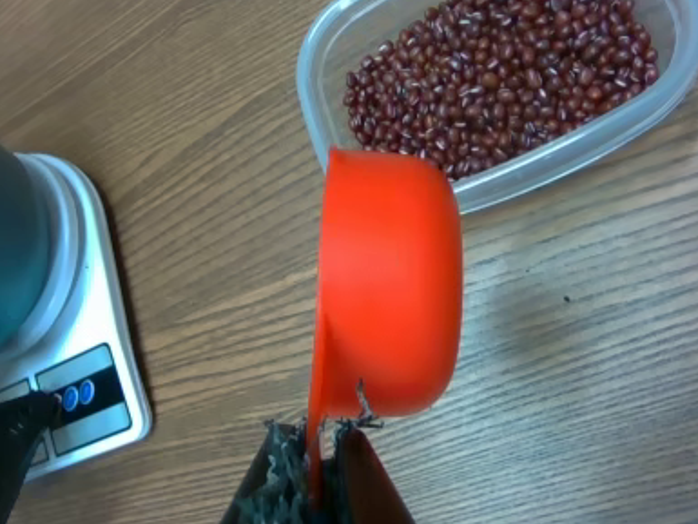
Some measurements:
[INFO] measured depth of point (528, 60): 26 cm.
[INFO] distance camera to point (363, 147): 29 cm.
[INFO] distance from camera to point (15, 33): 48 cm.
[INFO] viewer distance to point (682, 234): 27 cm.
